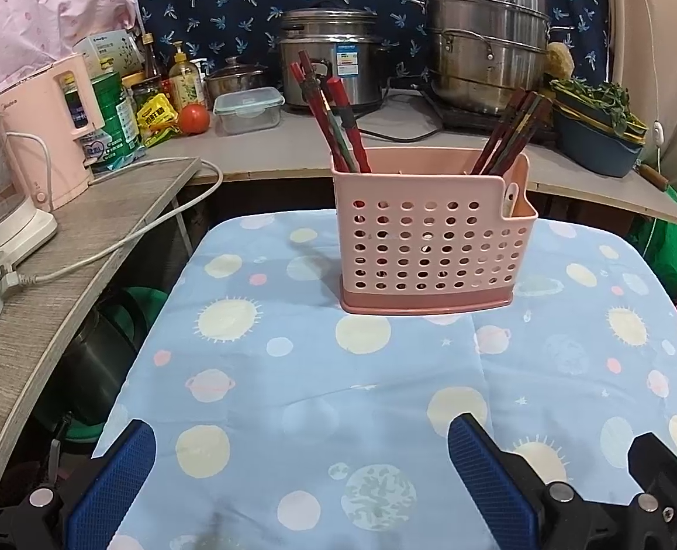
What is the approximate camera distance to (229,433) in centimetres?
25.5

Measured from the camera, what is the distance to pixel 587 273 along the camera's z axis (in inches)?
15.38

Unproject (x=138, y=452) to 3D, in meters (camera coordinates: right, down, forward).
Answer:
(-0.057, 0.050, 0.082)

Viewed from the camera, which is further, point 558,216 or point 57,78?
point 558,216

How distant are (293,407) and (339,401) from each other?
3.7cm

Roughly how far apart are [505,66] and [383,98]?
1.118 feet

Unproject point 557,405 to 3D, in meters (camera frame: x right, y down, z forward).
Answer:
(0.194, 0.106, 0.256)

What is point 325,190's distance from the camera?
581mm

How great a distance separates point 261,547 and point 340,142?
320 mm

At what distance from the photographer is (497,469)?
7.3cm

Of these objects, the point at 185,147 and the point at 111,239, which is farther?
the point at 185,147

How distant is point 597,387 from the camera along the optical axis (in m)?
0.26

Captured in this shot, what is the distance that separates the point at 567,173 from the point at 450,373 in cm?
53.9

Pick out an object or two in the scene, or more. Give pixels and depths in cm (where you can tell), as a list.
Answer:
- cable (123,238)
- pink kettle (55,127): 41.6 cm
- blue planet-print cloth (356,402): 27.6 cm
- wooden counter (6,355): 22.7 cm
- pink perforated utensil basket (432,238): 29.9 cm

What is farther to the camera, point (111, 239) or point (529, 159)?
point (529, 159)

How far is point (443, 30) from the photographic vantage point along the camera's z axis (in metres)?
0.60

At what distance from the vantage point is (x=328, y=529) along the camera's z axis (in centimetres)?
19.7

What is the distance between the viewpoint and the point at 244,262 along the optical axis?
0.43 meters
